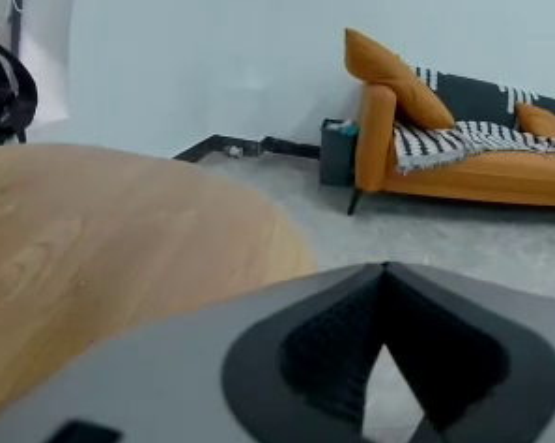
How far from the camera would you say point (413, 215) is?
Its depth is about 114.5 cm.

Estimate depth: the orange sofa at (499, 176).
85.6 cm.

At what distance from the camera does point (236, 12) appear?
Point (236, 12) sits about 129.5 cm away.

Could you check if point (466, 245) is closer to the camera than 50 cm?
No

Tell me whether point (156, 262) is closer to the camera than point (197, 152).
Yes

